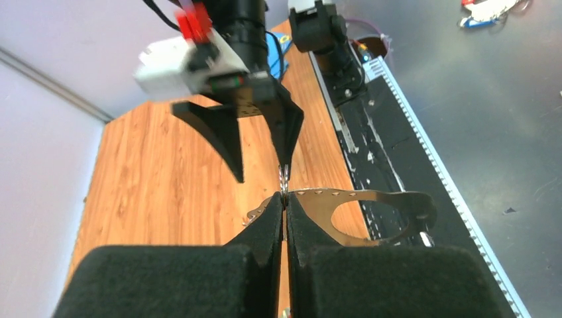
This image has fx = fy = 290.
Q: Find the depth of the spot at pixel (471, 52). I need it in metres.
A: Approximately 0.471 m
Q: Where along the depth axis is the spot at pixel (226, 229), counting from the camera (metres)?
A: Approximately 0.530 m
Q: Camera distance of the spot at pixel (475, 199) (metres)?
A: Approximately 0.372 m
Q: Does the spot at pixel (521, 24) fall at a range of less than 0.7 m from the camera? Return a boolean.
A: True
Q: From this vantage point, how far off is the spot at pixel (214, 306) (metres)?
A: Approximately 0.031 m
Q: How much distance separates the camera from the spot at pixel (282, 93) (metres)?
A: Approximately 0.252 m
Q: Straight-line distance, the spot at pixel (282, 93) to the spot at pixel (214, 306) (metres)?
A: Approximately 0.234 m
